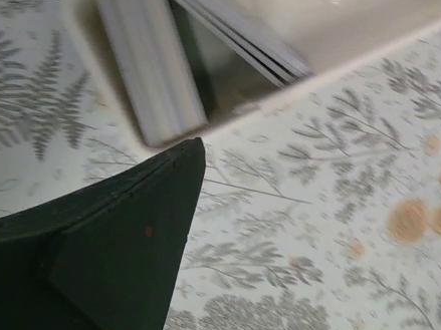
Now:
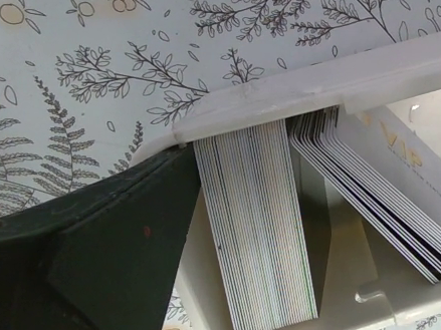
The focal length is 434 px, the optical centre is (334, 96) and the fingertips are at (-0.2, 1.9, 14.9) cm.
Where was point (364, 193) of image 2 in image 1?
[223, 25]
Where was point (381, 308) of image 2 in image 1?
[248, 110]
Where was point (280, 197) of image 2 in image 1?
[162, 29]
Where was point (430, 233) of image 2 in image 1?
[275, 51]
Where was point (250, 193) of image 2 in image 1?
[141, 26]
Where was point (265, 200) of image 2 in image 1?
[152, 33]
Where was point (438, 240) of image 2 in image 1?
[281, 56]
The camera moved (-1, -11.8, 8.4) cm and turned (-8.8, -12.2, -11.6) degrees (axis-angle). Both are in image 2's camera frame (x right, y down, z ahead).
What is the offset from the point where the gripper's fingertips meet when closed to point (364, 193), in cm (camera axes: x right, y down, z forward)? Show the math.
Same point in image 1: (223, 25)
Lens distortion: small
Corrected for the turn = (223, 25) rotated by (8.8, 12.2, 11.6) degrees = (338, -55)
Parallax in y = -55 - 193 = -248 px
Pixels from centre = -55 - 96 = -151 px
Depth = (focal length × move down - pixels from centre × move ahead) / parallax = (434 × (-11.8) - (-151) × 8.4) / (-248) = (-5121.2 - (-1268.4)) / (-248) = -3852.8 / (-248) = 15.5 cm
Right of the camera = (x - centre x) × depth / focal length = (364 - 334) × 15.5 / 434 = 1.1 cm
Down from the camera = (y - centre y) × depth / focal length = (193 - 96) × 15.5 / 434 = 3.5 cm
Offset = (right, down, depth) - fingertips = (1.1, 3.5, 15.5) - (-0.2, 1.9, 14.9) = (1.3, 1.6, 0.6) cm
Between the fingers? maybe
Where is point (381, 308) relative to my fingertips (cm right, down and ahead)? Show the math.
Same point in image 1: (248, 110)
Lens distortion: small
Corrected for the turn = (248, 110) rotated by (8.8, 12.2, 11.6) degrees = (346, 35)
Parallax in y = 35 - 308 = -273 px
Pixels from centre = 35 - 96 = -61 px
Depth = (focal length × move down - pixels from centre × move ahead) / parallax = (434 × (-11.8) - (-61) × 8.4) / (-273) = (-5121.2 - (-512.4)) / (-273) = -4608.8 / (-273) = 16.9 cm
Right of the camera = (x - centre x) × depth / focal length = (381 - 334) × 16.9 / 434 = 1.8 cm
Down from the camera = (y - centre y) × depth / focal length = (308 - 96) × 16.9 / 434 = 8.3 cm
Offset = (right, down, depth) - fingertips = (1.8, 8.3, 16.9) - (-0.2, 1.9, 14.9) = (2.0, 6.4, 2.0) cm
Between the fingers? no
